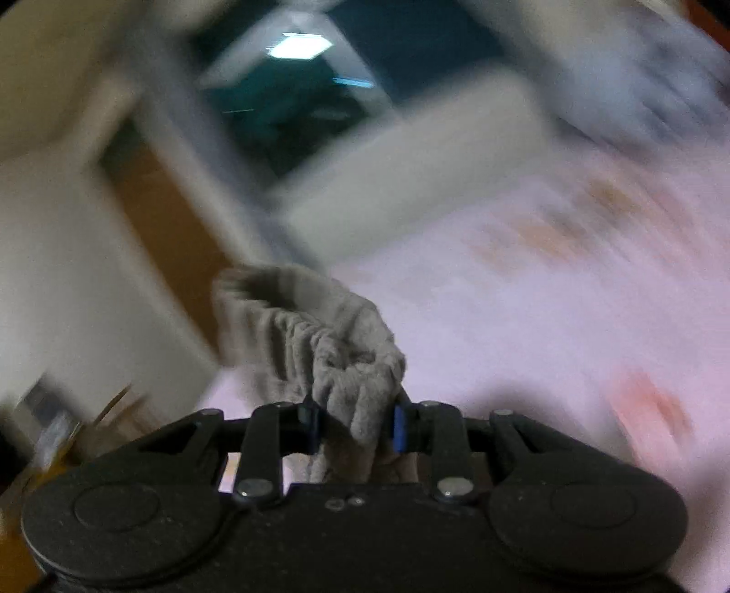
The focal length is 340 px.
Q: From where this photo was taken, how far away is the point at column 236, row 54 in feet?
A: 5.0 feet.
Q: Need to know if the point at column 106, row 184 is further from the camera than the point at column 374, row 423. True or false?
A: True.
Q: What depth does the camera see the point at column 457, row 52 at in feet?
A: 4.3 feet.
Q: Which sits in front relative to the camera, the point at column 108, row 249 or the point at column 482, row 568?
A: The point at column 482, row 568.
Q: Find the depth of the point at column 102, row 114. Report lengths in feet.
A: 5.8 feet.
